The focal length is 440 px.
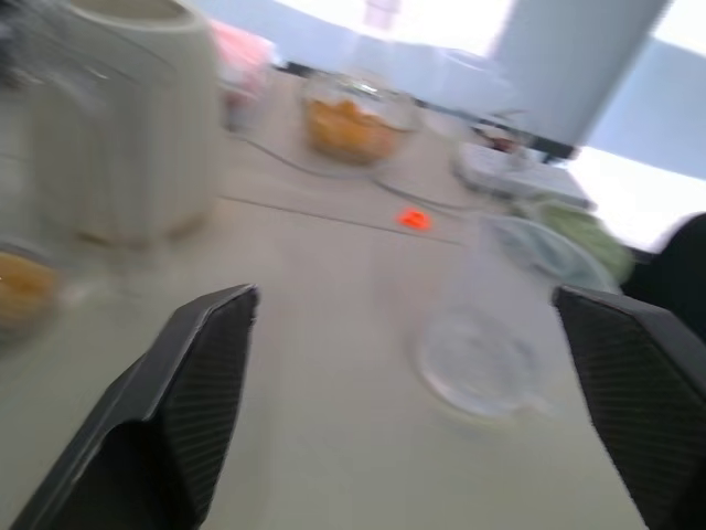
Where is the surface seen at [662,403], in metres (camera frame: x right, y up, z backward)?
(0.047, -0.021, -0.064)

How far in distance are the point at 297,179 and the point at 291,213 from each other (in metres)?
0.059

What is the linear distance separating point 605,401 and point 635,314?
0.018 metres

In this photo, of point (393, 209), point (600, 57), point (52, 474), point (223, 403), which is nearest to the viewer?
point (52, 474)

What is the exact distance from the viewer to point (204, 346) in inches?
2.75

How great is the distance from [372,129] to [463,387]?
1.053 feet

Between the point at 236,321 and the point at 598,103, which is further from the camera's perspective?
the point at 598,103

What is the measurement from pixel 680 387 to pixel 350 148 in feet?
1.593

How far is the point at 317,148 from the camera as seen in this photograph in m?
0.510

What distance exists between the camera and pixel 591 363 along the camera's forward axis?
83 mm

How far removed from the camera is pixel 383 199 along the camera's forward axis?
0.476 metres

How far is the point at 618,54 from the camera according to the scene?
2.769 ft

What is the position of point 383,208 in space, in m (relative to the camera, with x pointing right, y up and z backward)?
(0.036, 0.057, -0.463)

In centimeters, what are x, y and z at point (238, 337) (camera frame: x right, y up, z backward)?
(-2.2, -1.5, -8.5)

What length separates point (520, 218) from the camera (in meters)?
0.514

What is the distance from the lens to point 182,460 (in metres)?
0.062

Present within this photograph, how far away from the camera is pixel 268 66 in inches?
22.49

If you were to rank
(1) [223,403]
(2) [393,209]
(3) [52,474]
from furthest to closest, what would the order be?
(2) [393,209] → (1) [223,403] → (3) [52,474]

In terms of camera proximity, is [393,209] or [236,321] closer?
[236,321]

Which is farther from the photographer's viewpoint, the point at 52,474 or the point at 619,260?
the point at 619,260

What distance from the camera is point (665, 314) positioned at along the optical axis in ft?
0.237

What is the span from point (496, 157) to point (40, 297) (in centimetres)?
55.0

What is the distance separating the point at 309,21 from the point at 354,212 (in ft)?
1.925
